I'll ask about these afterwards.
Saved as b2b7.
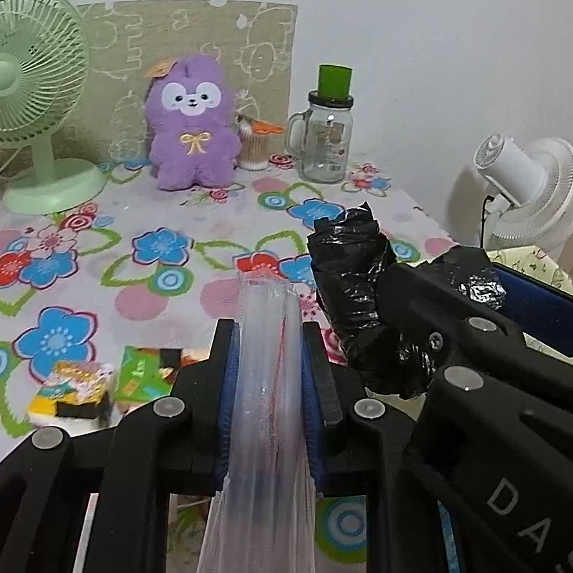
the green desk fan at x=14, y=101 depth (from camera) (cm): 38.9
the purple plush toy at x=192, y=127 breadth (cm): 13.8
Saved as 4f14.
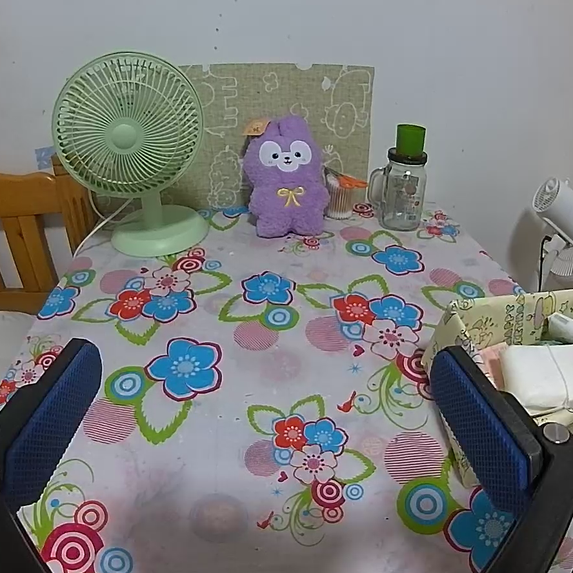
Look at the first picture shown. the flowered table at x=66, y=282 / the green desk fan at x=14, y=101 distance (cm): 22.5
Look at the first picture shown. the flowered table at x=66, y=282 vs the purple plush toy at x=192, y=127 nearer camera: flowered table
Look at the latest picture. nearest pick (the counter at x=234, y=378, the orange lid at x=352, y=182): counter
